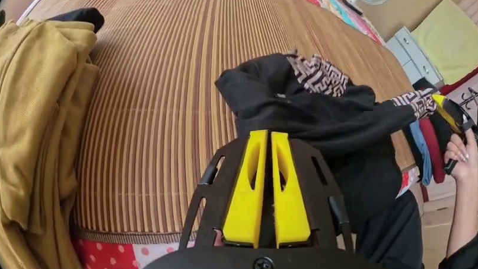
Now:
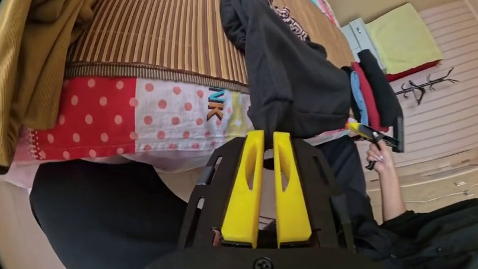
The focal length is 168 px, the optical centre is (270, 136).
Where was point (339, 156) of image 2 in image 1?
[395, 222]
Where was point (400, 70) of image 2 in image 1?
[457, 79]
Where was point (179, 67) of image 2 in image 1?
[169, 224]
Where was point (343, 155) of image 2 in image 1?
[399, 221]
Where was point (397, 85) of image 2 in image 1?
[457, 96]
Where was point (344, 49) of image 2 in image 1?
[396, 72]
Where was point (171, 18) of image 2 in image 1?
[151, 153]
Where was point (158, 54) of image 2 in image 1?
[144, 214]
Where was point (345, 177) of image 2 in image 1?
[399, 250]
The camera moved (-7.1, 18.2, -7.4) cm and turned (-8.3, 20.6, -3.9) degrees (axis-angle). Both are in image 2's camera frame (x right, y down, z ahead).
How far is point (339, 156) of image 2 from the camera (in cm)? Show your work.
Match in image 1: (395, 222)
Lens distortion: too large to triangulate
Depth ~ 74.7 cm
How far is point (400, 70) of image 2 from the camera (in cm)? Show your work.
Match in image 1: (457, 79)
Lens distortion: too large to triangulate
Depth ~ 225.1 cm
